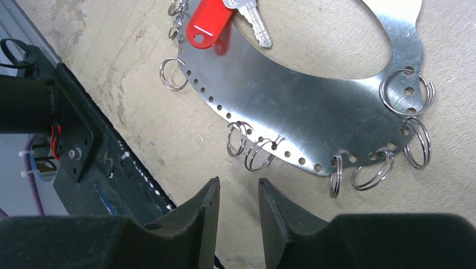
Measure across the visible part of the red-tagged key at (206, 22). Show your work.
Physical size ≈ 2.1 cm
Endpoints: (193, 14), (221, 31)
Apparent size = √((221 - 193)² + (31 - 14)²) = 33 px
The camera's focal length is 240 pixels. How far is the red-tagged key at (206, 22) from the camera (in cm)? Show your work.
Depth = focal length × physical size / apparent size = 240 × 2.1 / 33 = 15.3 cm
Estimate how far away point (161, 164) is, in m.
0.207
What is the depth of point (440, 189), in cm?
11.0
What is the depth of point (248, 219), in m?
0.163
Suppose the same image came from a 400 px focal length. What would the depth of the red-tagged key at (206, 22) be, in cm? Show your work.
Depth = focal length × physical size / apparent size = 400 × 2.1 / 33 = 25.5 cm
